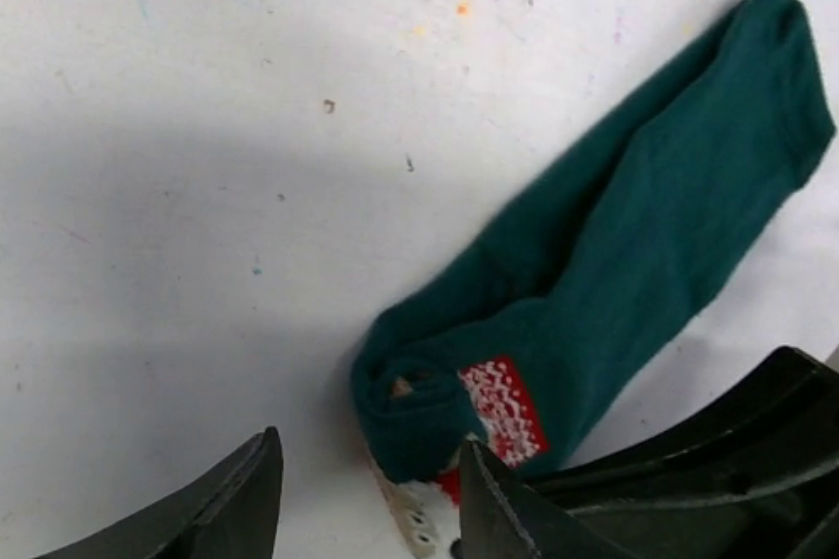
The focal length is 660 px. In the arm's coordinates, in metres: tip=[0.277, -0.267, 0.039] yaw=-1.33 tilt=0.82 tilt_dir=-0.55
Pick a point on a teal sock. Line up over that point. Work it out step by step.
Teal sock: at (512, 352)
Where the gripper would land: (310, 413)
Gap right in the picture ~ 0.053 m
Gap up in the picture ~ 0.012 m
Picture right, in the arm's axes = (cos(yaw), sin(yaw)) = (cos(-1.33), sin(-1.33)) = (0.238, -0.971)
Picture up, in the arm's axes = (-sin(yaw), cos(yaw)) = (0.971, 0.238)
Move = gap right * picture right + gap up * picture up = 0.053 * (0.238, -0.971) + 0.012 * (0.971, 0.238) = (0.024, -0.049) m
Target = tip + move = (0.277, -0.267) + (0.024, -0.049) = (0.301, -0.316) m
Distance to move = sqrt(0.024**2 + (-0.049)**2) = 0.055 m
Lined up before the move (within 0.02 m)? 0.055 >= 0.02, so no
